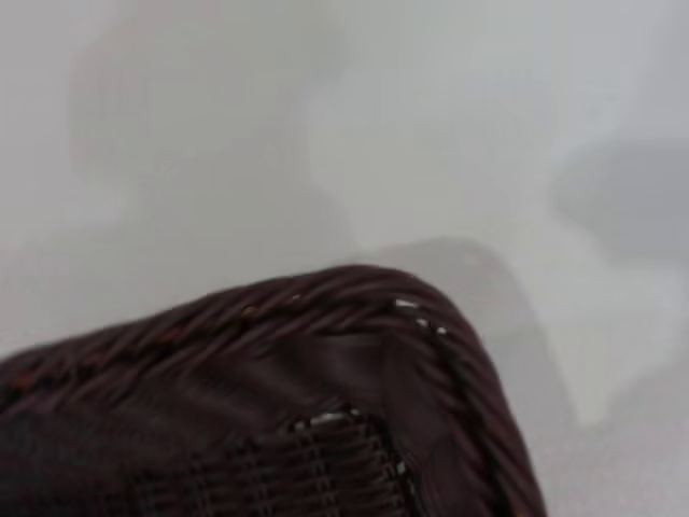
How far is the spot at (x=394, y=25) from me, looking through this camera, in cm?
Looks like 33.0 centimeters.
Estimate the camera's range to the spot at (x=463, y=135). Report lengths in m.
I'd estimate 0.313 meters.
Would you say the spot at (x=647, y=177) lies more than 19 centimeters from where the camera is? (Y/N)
Y.
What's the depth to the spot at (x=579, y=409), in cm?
About 27.8 centimeters from the camera.
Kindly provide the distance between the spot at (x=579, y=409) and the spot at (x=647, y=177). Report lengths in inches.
Roughly 4.4 inches.
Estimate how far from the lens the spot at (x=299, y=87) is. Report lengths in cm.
Estimated at 32.6 centimeters.
